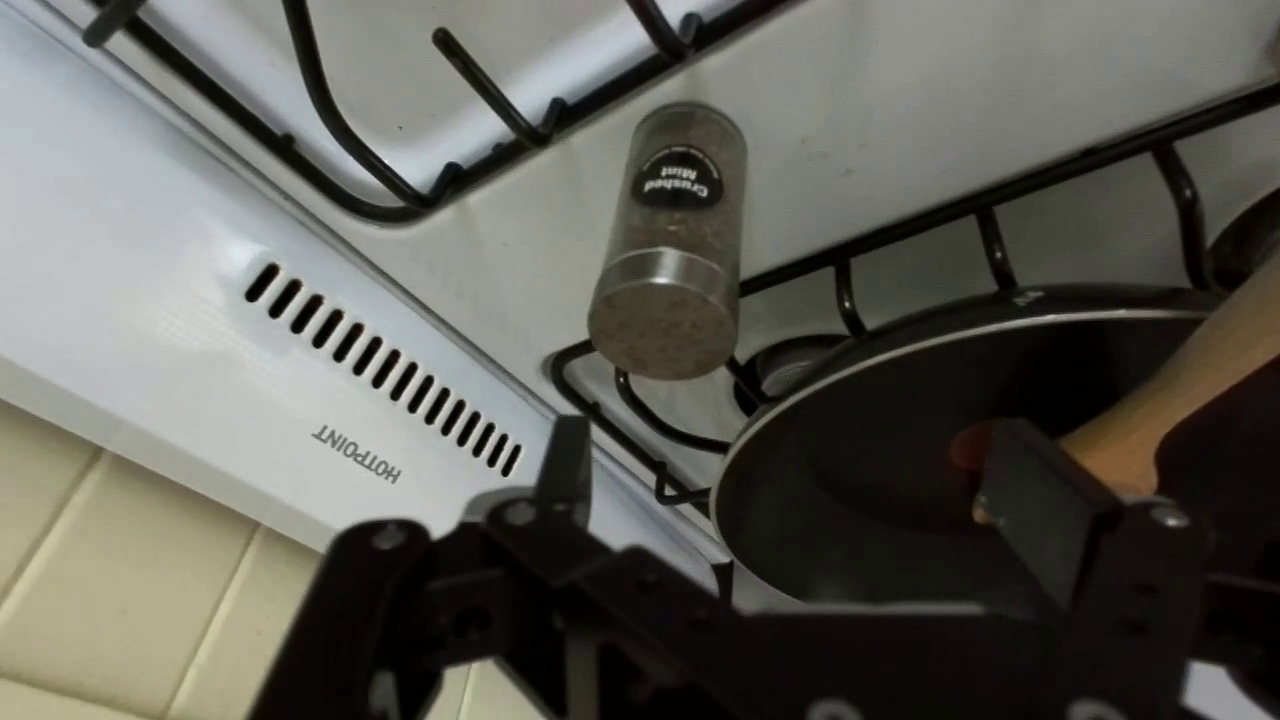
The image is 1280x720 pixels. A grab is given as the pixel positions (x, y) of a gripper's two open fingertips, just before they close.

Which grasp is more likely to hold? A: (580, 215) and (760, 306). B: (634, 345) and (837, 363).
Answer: A

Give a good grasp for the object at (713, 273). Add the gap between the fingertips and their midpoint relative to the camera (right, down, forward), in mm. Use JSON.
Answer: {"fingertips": [[571, 248], [775, 280]], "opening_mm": 65, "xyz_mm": [9, -31, 232]}

